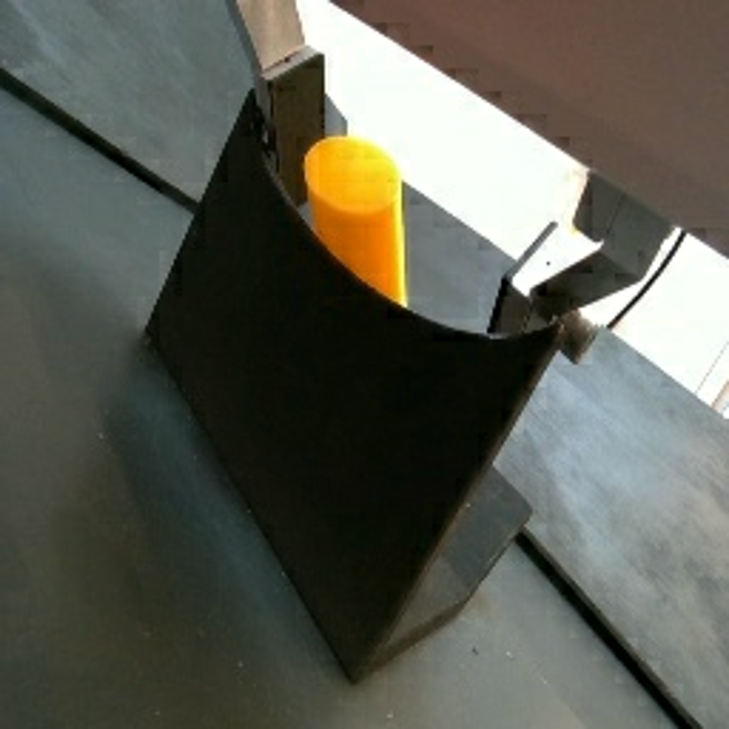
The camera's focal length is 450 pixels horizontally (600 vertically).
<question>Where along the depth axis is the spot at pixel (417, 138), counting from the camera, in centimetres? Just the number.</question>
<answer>64.0</answer>
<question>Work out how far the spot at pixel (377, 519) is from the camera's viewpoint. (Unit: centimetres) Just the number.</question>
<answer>10.6</answer>
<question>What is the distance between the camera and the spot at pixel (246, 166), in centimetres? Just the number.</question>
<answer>14.5</answer>
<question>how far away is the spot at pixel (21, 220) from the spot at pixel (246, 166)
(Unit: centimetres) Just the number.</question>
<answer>8.7</answer>
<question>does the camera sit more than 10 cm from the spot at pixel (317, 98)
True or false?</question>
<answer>True</answer>
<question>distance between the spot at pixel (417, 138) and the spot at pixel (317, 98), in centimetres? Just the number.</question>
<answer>53.7</answer>
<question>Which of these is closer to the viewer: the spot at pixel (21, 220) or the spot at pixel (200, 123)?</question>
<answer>spot at pixel (21, 220)</answer>
